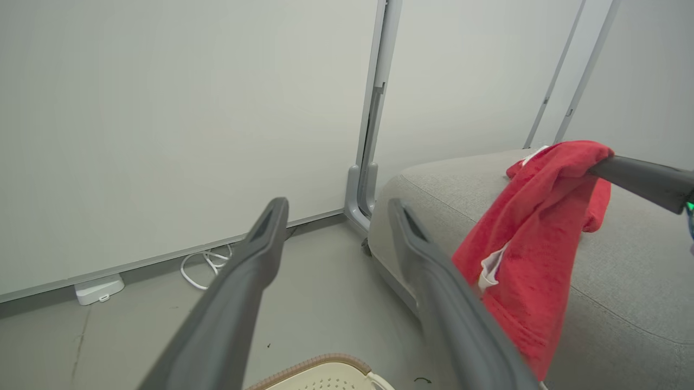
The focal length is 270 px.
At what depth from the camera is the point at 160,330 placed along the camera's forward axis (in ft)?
1.852

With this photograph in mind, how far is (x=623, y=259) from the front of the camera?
0.351 m

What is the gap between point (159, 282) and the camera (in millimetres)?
676

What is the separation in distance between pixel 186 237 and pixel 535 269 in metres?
0.731

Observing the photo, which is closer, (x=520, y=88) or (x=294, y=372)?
(x=294, y=372)

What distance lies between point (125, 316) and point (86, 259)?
15.5cm

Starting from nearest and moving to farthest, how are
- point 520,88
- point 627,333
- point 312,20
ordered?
1. point 627,333
2. point 312,20
3. point 520,88

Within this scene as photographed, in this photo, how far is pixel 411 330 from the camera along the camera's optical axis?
0.623 meters

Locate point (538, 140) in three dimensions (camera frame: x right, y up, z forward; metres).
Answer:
(1.074, 0.258, 1.459)

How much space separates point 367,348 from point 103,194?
649mm

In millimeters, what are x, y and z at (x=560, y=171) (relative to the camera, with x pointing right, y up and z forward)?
(156, 11, 189)

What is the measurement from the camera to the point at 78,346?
0.509 metres

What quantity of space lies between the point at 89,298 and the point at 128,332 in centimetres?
15.2

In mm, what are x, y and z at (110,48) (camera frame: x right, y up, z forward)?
(-414, 242, 444)

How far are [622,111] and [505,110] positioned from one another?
510 mm

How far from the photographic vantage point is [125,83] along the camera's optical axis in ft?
1.563

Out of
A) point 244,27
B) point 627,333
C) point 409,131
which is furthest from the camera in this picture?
point 409,131

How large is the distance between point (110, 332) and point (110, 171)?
1.144 feet

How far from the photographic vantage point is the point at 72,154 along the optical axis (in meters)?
0.477

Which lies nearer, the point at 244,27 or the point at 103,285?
the point at 244,27

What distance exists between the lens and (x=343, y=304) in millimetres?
673

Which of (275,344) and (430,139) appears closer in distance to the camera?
(275,344)

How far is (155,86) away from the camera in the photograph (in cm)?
50.4
